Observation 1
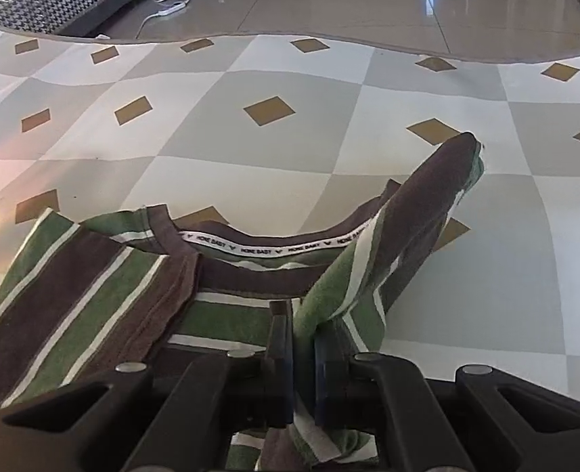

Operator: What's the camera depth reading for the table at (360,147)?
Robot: 472 mm
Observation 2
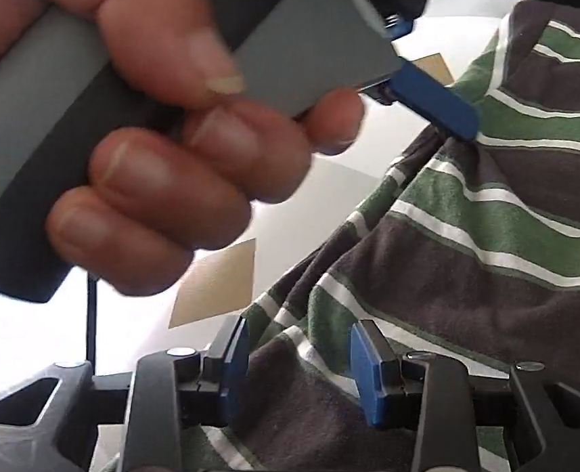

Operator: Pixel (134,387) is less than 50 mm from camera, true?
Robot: No
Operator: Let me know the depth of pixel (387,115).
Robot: 295 mm
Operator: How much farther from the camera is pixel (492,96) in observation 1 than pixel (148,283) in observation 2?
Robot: 454 mm
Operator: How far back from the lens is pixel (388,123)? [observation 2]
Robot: 289 mm
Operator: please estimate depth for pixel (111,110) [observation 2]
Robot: 90 mm
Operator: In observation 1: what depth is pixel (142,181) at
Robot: 453 mm
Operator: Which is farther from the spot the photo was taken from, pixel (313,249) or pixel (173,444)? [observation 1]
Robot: Pixel (313,249)
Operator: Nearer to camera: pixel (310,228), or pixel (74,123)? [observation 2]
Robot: Pixel (74,123)
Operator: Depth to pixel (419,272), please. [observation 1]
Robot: 305 mm
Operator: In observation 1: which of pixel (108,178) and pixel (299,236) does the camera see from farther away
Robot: Pixel (108,178)
